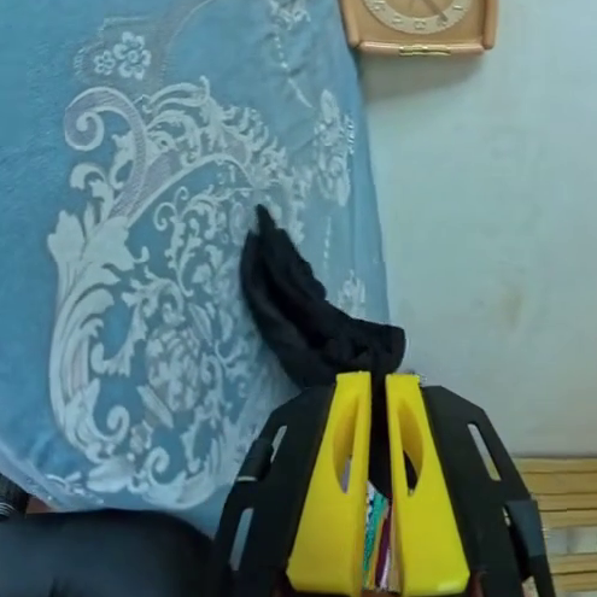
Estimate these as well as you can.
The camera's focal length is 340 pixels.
Which object, point (x=478, y=332) or point (x=526, y=198), has more distance to the camera? -> point (x=478, y=332)
Between point (x=341, y=161) and point (x=574, y=560), which is nearer the lens? -> point (x=341, y=161)
Tell me how far into the scene point (x=443, y=199) sits, measured from the camera. Use cm. Roughly is fine. Number only. -> 134
Estimate the distance between the camera and point (x=142, y=211). Use cm. Roughly is fine. Number only. -> 33
Please report the distance between the lens and point (x=569, y=118). Use cm. Roughly is fine. Number only. -> 96
Find the distance between point (x=526, y=198) and point (x=142, y=211). Use cm. Roughly is fine. Number only. -> 142
